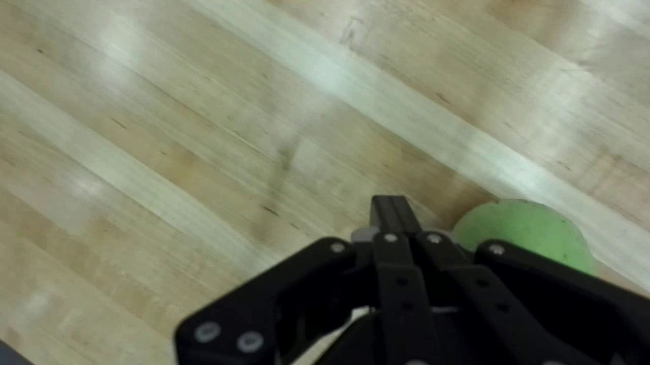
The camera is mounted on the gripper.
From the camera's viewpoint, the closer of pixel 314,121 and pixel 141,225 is pixel 314,121.
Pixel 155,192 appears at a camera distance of 25.9 centimetres.
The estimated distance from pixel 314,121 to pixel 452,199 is 9.6 centimetres.
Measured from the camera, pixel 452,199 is 22.2 centimetres away.
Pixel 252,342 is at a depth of 8.5 centimetres.
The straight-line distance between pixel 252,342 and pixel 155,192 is 20.4 centimetres.
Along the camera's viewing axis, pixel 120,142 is 25.8 centimetres out.
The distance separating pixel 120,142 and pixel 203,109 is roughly 6.8 centimetres.
